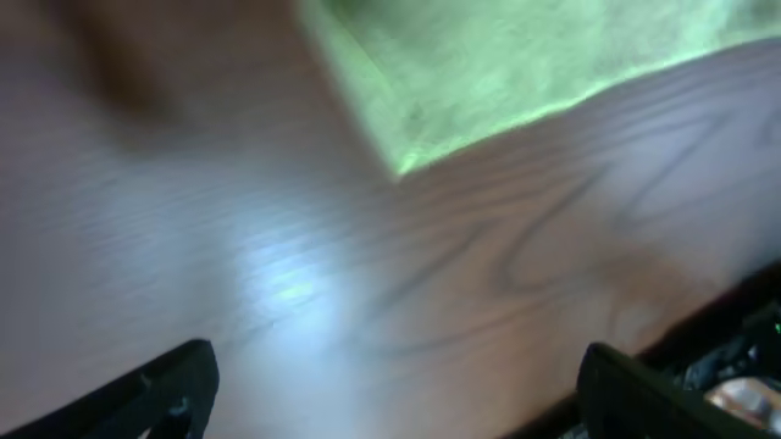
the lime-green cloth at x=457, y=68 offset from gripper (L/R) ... right: 29 millimetres
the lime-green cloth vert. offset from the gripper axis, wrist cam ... up: 56 millimetres
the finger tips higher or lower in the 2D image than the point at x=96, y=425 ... higher
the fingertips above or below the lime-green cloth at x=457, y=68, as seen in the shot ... below
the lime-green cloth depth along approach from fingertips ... 113 millimetres
